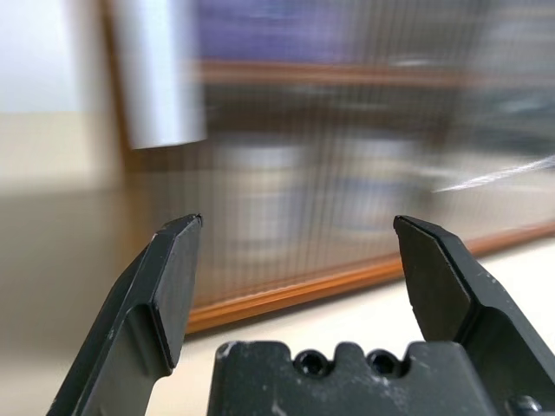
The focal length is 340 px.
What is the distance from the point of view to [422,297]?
8.9 centimetres

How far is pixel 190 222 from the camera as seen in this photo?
0.322ft

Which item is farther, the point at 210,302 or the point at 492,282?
the point at 210,302

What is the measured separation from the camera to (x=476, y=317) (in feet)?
0.22

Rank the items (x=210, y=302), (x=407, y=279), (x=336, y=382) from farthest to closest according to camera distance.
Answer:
(x=210, y=302), (x=407, y=279), (x=336, y=382)

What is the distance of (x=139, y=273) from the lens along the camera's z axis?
2.86 inches

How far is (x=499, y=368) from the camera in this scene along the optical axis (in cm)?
6.6

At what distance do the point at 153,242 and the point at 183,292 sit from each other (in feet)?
0.05

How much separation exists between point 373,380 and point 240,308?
0.15 metres

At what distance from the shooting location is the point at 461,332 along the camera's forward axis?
2.79 inches

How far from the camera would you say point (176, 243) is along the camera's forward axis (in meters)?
0.08

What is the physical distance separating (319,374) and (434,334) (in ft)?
0.12

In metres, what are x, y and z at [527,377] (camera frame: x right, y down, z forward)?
(0.045, 0.030, 0.061)

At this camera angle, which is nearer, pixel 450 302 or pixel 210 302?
pixel 450 302

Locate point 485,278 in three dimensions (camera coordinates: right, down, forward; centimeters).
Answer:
(4.5, 1.5, 7.3)

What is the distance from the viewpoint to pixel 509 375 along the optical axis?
0.209 feet

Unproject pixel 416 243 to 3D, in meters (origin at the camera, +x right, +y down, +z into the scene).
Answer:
(0.039, 0.009, 0.096)

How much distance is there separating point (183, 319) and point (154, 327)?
1.6 centimetres

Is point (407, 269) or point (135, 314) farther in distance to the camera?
point (407, 269)

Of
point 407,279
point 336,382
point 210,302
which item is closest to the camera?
point 336,382

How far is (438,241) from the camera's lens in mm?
86

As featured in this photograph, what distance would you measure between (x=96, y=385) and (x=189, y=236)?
0.146ft
